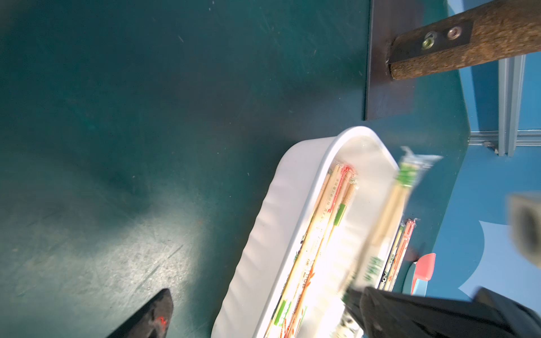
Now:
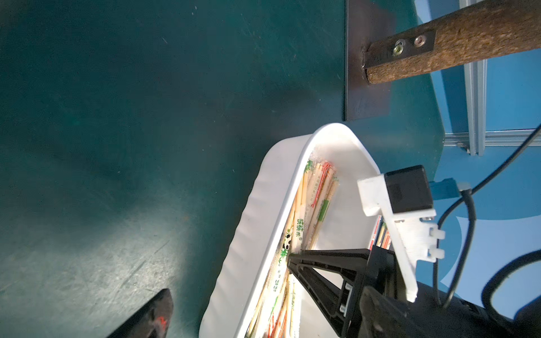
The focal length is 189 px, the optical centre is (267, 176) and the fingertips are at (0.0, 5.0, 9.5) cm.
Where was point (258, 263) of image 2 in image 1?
[276, 269]
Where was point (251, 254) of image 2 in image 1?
[266, 263]
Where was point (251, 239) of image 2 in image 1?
[265, 246]
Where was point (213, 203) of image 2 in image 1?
[227, 207]
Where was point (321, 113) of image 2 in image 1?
[339, 113]
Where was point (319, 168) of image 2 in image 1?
[338, 170]
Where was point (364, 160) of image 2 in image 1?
[386, 164]
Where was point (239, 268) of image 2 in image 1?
[251, 274]
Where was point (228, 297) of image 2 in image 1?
[241, 303]
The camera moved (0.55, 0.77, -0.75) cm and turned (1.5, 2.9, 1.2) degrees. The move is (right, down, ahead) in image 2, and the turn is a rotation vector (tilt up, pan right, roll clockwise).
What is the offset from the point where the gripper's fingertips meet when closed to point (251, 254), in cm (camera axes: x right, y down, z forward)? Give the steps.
Match in image 1: (266, 263)
Lens distortion: small
Without the rotation = (266, 263) rotated by (-1.5, -2.9, -1.2) degrees = (258, 269)
Shift in y = 269 - 254 = 15 px
Pixels from centre = 269 - 176 = 93 px
Depth = (focal length · move down - pixels from centre · move ahead) / shift = (189 · 0.77 - 93 · (-0.75)) / 15 = (145.53 - (-69.75)) / 15 = 215.28 / 15 = 14.4 cm
Right of the camera ≈ -1.2 cm
Down from the camera ≈ 5.5 cm
From the fingertips = (right, down, depth) - fingertips = (-1.2, 5.5, 14.4) - (0.0, 5.0, 9.5) = (-1.2, 0.5, 4.9) cm
Between the fingers? no
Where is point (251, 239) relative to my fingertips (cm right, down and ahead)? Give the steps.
Match in image 1: (265, 246)
Lens distortion: small
Without the rotation = (265, 246) rotated by (-1.5, -2.9, -1.2) degrees = (257, 252)
Shift in y = 252 - 239 = 13 px
Pixels from centre = 252 - 176 = 76 px
Depth = (focal length · move down - pixels from centre · move ahead) / shift = (189 · 0.77 - 76 · (-0.75)) / 13 = (145.53 - (-57)) / 13 = 202.53 / 13 = 15.6 cm
Right of the camera ≈ -1.3 cm
Down from the camera ≈ 4.9 cm
From the fingertips = (right, down, depth) - fingertips = (-1.3, 4.9, 15.6) - (0.0, 5.0, 9.5) = (-1.3, -0.1, 6.1) cm
Between the fingers? no
